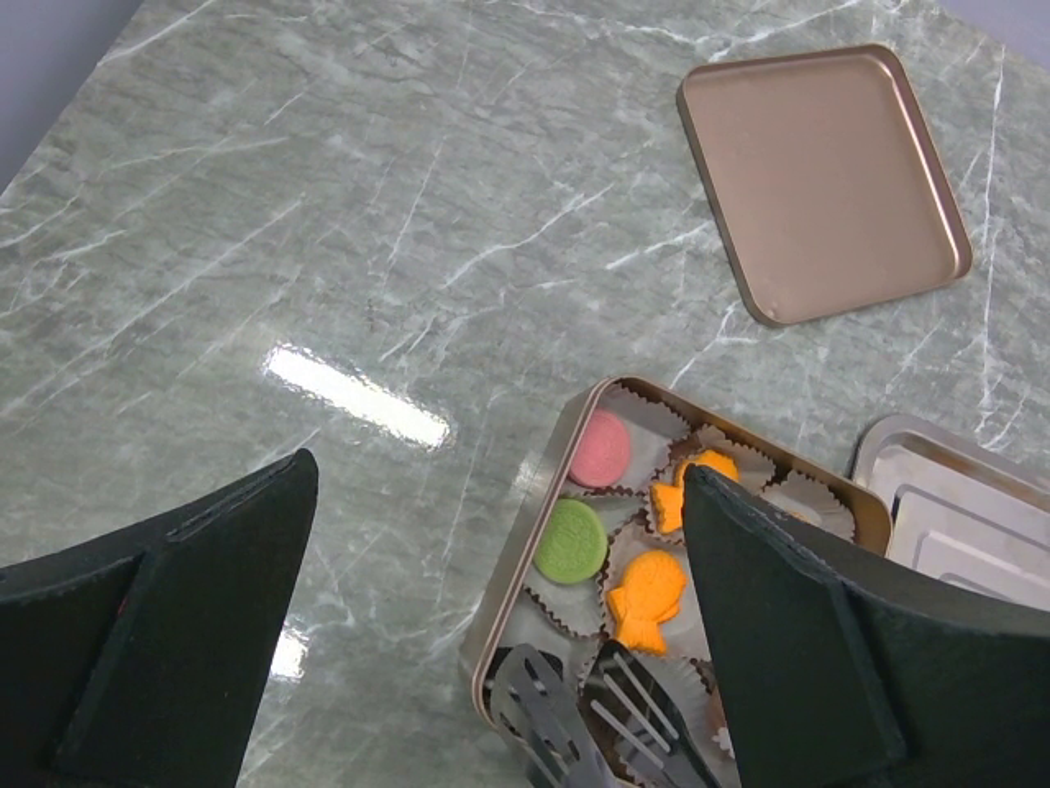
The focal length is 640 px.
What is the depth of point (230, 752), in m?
0.109
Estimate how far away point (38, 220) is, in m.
0.333
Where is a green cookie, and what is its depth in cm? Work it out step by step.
Location: (575, 545)
Endpoints: (559, 582), (588, 508)
Span in the image = √((588 − 559)² + (582 − 508)²) = 79 px
Real span ≈ 4.1 cm
Distance = focal length × real span ÷ span in the image = 640 × 4.1 ÷ 79 = 33.2 cm
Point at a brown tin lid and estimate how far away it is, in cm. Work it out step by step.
Location: (829, 192)
Endpoints: (784, 56), (867, 304)
Span in the image = √((867 − 784)² + (304 − 56)²) = 262 px
Real span ≈ 18.8 cm
Distance = focal length × real span ÷ span in the image = 640 × 18.8 ÷ 262 = 45.9 cm
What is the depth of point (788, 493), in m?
0.378
